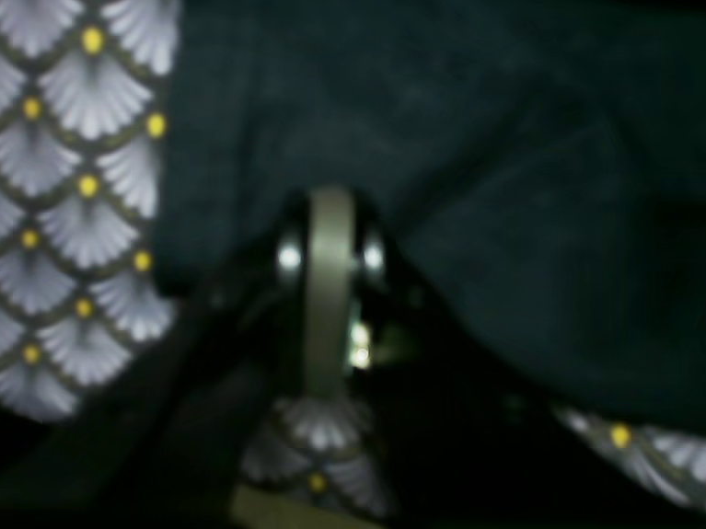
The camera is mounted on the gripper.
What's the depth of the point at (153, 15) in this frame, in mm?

Roughly 126 mm from the viewpoint.

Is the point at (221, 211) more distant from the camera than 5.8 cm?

Yep

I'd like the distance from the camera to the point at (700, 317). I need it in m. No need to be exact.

0.12 m from the camera.

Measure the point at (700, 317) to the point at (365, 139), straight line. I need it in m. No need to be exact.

It's about 0.09 m.

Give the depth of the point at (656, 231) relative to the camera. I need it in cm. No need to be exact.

It's roughly 12 cm from the lens.

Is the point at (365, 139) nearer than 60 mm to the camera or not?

Nope

